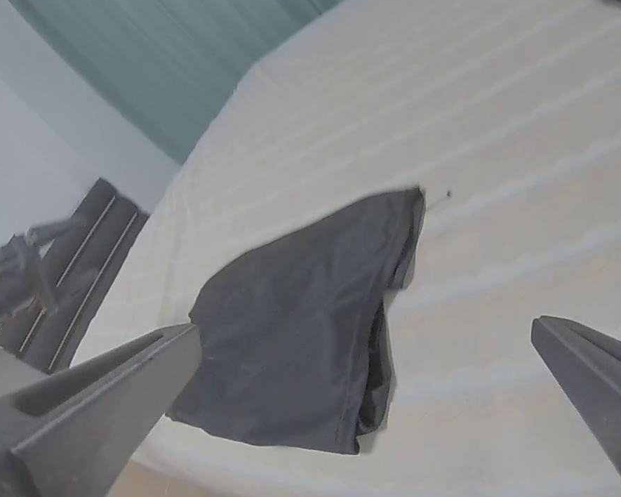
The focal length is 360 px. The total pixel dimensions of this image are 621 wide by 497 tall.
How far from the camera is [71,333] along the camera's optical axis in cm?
193.5

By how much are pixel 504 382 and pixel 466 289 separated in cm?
8.1

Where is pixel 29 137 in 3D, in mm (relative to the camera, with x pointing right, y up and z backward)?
(-1812, 580, -1957)

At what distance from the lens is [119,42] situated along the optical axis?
1.875 metres

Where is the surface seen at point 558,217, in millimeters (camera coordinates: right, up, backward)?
(191, 15, -246)

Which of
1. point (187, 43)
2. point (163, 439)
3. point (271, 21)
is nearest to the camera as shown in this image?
point (163, 439)

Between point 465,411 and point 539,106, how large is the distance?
289mm

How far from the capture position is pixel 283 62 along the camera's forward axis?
1.147 meters

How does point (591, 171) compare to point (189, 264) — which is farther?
point (189, 264)

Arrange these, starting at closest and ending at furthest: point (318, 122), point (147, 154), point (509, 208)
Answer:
point (509, 208)
point (318, 122)
point (147, 154)

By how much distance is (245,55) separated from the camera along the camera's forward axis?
181.4cm

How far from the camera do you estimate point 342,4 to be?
3.752 ft

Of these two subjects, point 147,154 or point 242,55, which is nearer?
point 242,55

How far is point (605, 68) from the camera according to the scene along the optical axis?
25.7 cm

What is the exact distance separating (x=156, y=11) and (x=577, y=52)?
2.095 meters

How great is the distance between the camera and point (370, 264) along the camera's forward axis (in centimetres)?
33.4

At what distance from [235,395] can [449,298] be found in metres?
0.230

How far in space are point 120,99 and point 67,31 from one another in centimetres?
58.7

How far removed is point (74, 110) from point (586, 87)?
2706mm

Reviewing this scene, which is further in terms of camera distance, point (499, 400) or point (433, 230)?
point (433, 230)

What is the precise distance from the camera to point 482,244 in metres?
0.288

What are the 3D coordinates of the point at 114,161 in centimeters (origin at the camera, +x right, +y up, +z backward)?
(-134.6, 52.0, -229.4)

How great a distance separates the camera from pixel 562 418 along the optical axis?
0.187 metres
